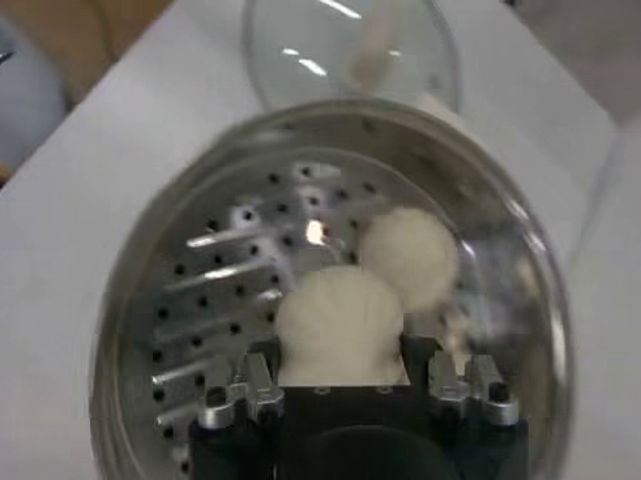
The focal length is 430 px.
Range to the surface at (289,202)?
12.2 inches.

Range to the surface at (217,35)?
18.3 inches.

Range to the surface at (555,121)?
25.2 inches.

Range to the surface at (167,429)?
10.1 inches.

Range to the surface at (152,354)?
10.2 inches.

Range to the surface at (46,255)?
14.7 inches.

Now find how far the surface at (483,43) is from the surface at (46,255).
23.7 inches.

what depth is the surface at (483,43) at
24.0 inches.

